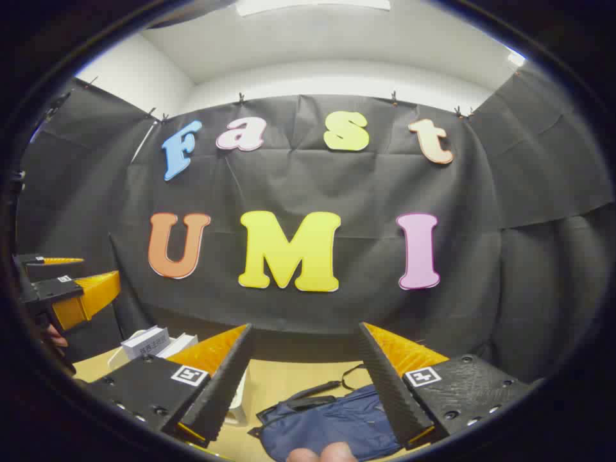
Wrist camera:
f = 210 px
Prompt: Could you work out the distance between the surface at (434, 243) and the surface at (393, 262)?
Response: 0.189 m.

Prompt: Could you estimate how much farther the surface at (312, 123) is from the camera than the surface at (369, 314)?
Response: 0.197 m.

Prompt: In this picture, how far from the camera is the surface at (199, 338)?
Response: 0.665 m.

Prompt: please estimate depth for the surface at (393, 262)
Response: 0.687 m.

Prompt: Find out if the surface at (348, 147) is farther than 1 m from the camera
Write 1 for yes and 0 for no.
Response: 0

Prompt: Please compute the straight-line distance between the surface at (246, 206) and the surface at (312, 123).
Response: 0.524 m.

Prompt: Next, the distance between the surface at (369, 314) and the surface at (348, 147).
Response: 0.741 m.

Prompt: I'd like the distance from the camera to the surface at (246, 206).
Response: 0.782 m.

